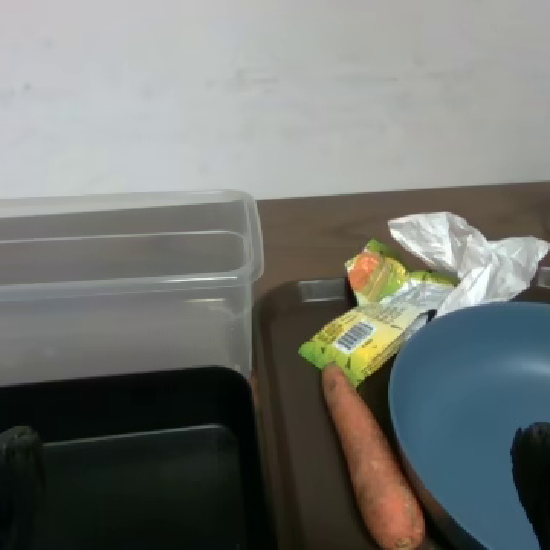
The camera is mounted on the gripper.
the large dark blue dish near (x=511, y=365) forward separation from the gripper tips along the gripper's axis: 20 centimeters
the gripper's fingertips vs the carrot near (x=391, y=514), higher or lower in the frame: higher
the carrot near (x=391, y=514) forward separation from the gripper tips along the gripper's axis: 9 centimeters
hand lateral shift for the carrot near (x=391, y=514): right by 5 centimeters
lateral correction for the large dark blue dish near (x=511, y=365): right
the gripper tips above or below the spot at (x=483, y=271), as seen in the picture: below
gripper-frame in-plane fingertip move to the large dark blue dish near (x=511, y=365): right by 15 centimeters, down by 13 centimeters
